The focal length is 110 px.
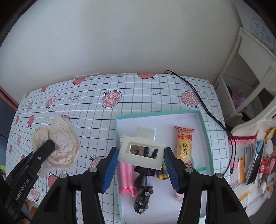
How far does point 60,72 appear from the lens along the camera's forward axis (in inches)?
16.95

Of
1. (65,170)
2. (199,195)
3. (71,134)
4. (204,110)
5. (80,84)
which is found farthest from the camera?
(80,84)

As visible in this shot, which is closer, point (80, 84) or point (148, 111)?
point (148, 111)

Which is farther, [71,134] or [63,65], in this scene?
[63,65]

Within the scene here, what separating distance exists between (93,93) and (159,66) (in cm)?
29.2

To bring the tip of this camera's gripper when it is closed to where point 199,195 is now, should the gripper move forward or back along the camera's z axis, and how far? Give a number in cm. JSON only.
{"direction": "back", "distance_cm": 8.2}

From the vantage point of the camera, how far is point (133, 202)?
19.8 cm

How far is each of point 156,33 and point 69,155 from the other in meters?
0.428

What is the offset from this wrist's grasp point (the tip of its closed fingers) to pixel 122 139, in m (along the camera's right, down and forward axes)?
(-0.041, 0.007, 0.111)

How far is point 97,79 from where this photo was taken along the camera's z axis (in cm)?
37.5

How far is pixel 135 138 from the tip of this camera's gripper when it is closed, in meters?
0.016

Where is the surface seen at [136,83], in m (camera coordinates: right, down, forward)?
(-0.008, -0.130, 0.350)

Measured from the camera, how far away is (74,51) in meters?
0.335

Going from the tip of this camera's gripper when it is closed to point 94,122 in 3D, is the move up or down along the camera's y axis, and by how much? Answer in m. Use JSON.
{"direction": "up", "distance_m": 0.032}

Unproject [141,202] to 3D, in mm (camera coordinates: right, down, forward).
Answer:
(5, 171, 176)

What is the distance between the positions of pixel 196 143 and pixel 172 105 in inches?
5.10

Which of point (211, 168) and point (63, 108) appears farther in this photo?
point (63, 108)

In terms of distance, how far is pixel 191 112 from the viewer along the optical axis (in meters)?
0.266

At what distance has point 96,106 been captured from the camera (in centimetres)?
32.3

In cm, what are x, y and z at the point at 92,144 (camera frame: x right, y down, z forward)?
(-12.9, 6.4, 27.1)

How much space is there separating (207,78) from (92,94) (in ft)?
1.704

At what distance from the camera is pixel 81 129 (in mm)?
291

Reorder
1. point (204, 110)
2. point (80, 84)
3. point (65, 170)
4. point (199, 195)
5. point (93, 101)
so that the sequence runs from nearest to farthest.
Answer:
1. point (199, 195)
2. point (65, 170)
3. point (204, 110)
4. point (93, 101)
5. point (80, 84)

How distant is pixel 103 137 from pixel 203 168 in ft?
0.917

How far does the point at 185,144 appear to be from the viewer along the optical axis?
0.224 m

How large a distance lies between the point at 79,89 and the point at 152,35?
344 mm

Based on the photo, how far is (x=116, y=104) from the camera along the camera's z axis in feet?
1.047
